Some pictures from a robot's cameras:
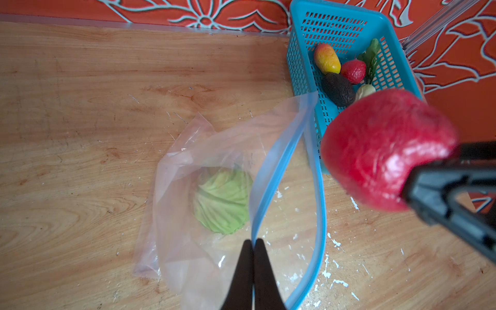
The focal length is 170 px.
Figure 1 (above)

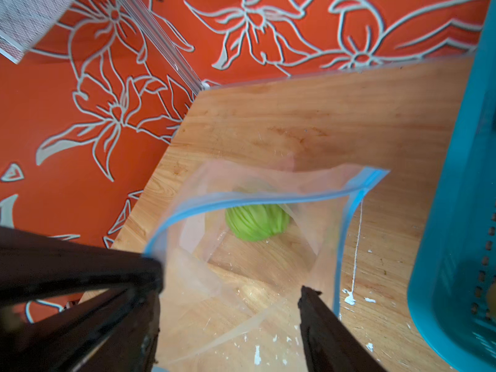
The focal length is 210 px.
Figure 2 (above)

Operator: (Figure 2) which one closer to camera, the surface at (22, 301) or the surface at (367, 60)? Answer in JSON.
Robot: {"result": "surface at (22, 301)"}
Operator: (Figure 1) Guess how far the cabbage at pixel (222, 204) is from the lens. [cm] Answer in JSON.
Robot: {"result_cm": 26.4}
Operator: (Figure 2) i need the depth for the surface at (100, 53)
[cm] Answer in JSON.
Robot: {"result_cm": 50.0}
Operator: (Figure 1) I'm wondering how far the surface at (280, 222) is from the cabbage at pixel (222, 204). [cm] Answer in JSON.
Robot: {"result_cm": 12.8}
